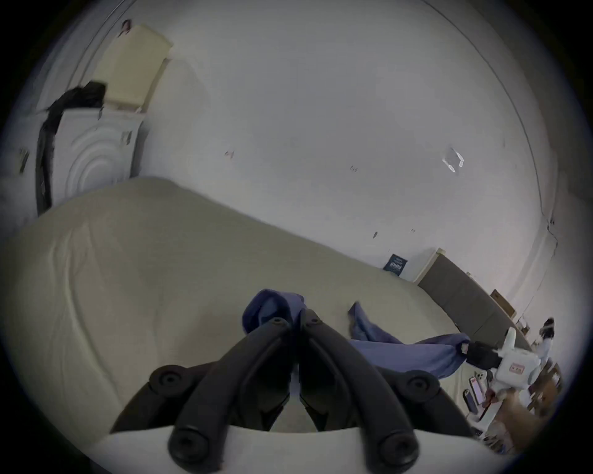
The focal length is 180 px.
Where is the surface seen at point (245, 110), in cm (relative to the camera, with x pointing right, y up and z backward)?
(-27.0, 67.1, -73.7)

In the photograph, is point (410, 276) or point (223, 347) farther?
point (410, 276)

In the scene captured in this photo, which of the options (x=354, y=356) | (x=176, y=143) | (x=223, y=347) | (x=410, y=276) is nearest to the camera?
(x=354, y=356)

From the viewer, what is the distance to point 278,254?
0.675 meters

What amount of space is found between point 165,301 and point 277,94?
3.222 feet

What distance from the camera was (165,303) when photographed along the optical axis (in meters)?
0.283

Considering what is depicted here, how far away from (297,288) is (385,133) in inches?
36.10

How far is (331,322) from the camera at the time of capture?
1.563 feet

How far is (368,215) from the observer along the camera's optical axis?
99.7 cm

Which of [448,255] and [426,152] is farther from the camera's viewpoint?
[448,255]

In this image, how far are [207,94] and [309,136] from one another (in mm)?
643

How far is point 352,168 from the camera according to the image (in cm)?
87.7

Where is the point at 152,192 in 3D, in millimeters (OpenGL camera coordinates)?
(-615, 194, -565)

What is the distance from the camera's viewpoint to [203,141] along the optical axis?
2.620 feet

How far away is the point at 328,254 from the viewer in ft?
2.985

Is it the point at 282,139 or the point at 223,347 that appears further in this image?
the point at 282,139

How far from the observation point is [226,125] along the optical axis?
769 mm

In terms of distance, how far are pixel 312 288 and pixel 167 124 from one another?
122.5 centimetres

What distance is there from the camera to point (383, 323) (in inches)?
22.62

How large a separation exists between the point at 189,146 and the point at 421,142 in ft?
4.534

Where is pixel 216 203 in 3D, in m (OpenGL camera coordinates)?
(-0.390, 0.165, -0.784)

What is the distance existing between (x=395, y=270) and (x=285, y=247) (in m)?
0.926

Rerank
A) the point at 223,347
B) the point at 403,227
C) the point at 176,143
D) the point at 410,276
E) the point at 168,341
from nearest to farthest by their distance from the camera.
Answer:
the point at 168,341 < the point at 223,347 < the point at 176,143 < the point at 403,227 < the point at 410,276
